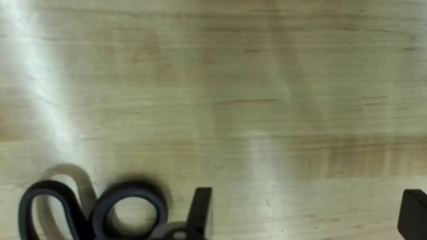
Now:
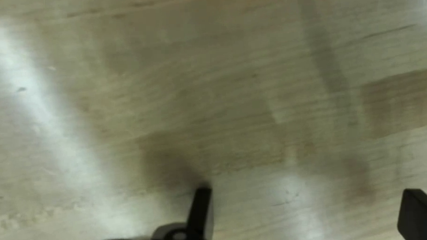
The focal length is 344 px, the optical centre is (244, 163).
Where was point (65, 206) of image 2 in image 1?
out of view
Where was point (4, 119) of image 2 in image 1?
out of view
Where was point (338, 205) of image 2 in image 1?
hidden
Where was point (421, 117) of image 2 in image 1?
[279, 173]
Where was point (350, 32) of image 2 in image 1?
[223, 95]
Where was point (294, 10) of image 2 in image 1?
[176, 68]
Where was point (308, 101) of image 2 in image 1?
[182, 142]
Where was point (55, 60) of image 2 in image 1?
out of view
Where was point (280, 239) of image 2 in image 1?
out of view
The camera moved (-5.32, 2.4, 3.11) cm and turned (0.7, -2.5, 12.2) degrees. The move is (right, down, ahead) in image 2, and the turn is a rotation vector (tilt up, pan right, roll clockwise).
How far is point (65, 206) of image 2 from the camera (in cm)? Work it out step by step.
In image 1: out of view, so can't triangulate
Depth by eye ≈ 14.7 cm
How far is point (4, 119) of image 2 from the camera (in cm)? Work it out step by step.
In image 1: out of view, so can't triangulate
Depth by eye ≈ 13.1 cm
